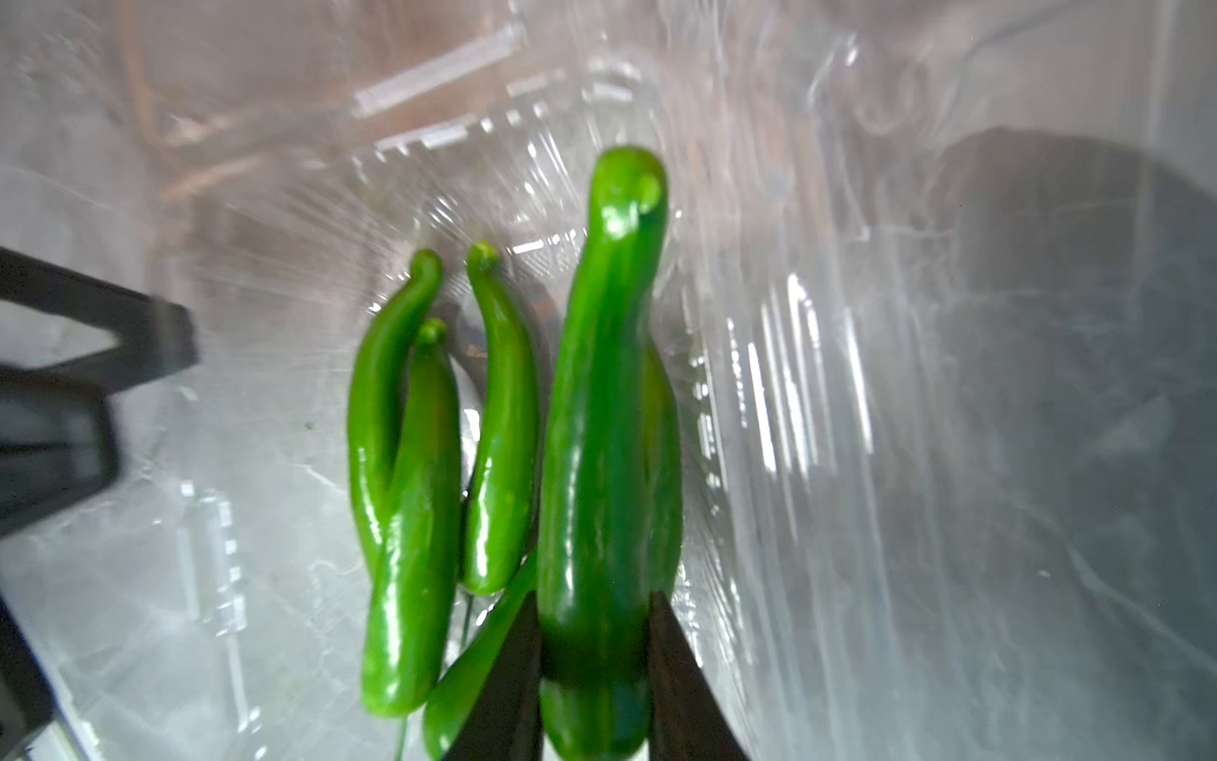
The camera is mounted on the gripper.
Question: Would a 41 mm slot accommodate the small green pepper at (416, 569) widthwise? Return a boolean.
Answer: True

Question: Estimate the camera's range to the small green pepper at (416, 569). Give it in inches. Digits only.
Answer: 4.6

